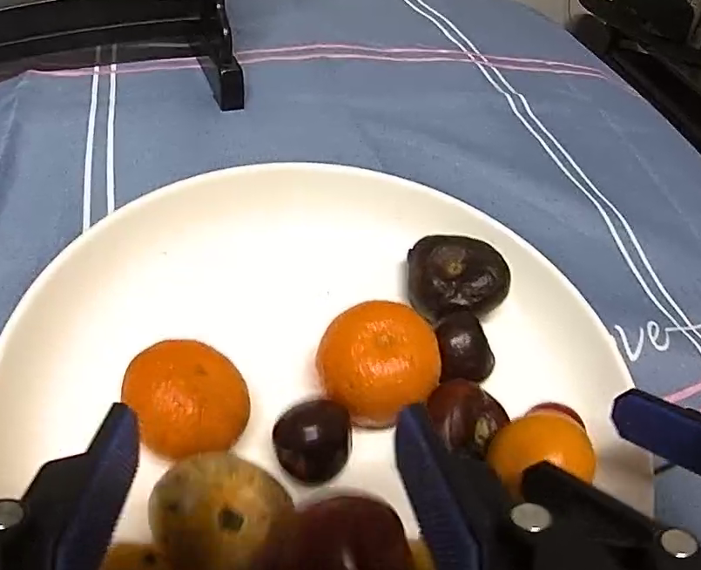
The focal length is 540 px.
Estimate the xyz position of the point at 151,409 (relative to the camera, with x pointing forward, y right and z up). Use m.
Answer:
(0.159, -0.062, -0.040)

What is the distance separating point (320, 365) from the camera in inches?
7.59

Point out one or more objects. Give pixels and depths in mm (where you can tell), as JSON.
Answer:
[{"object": "white plate", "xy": [266, 184], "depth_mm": 246}, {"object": "small dark plum", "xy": [311, 441], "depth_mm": 171}, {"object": "orange", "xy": [542, 454]}]

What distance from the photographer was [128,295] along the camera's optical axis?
0.685ft

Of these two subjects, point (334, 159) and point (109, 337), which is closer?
point (109, 337)

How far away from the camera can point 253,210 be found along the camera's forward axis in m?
0.24

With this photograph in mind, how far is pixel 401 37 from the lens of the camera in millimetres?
441

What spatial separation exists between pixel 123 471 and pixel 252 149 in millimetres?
256

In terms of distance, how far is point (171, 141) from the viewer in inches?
12.39

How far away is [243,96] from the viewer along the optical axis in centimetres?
35.1

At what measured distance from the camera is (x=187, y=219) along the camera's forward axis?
22.9 cm

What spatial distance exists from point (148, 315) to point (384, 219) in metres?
0.12

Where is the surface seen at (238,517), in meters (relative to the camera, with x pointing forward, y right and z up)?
(0.141, -0.030, -0.067)

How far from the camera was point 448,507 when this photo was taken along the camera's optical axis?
0.287 ft

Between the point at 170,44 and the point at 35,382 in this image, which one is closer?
the point at 35,382

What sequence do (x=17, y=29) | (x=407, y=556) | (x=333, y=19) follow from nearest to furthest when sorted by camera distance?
(x=407, y=556)
(x=17, y=29)
(x=333, y=19)

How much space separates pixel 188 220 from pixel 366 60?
0.24 meters

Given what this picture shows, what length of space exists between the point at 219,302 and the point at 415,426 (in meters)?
0.14
